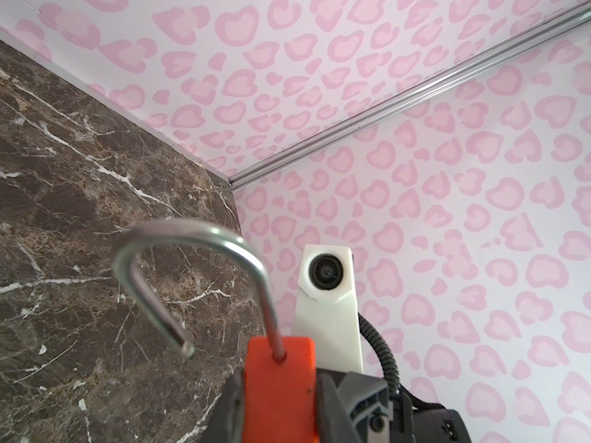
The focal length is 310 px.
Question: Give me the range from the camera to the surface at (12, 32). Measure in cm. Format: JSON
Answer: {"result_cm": 38.0}

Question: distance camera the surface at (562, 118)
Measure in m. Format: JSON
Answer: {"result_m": 0.713}

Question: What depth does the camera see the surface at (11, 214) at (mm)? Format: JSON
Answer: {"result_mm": 308}

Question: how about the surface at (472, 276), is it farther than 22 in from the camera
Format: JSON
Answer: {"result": true}

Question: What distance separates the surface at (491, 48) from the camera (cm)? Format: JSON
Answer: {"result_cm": 75.3}

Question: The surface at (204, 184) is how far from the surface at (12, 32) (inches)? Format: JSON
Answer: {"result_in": 16.0}

